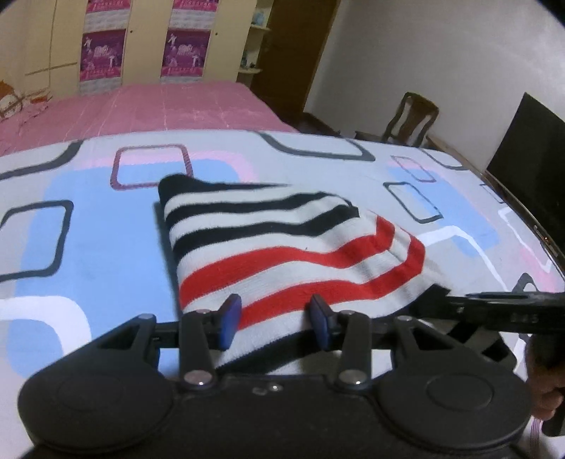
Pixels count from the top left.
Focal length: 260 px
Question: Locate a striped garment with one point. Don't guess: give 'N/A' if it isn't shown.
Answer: column 283, row 247

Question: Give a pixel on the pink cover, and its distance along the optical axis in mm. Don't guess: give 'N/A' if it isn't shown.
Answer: column 159, row 106, 1138 millimeters

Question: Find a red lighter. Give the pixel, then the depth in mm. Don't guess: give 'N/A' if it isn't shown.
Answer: N/A

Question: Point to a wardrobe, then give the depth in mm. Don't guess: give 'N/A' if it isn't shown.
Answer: column 141, row 39, 1518 millimeters

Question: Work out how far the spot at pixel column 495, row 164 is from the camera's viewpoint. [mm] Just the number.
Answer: 1318

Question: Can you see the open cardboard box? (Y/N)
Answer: N

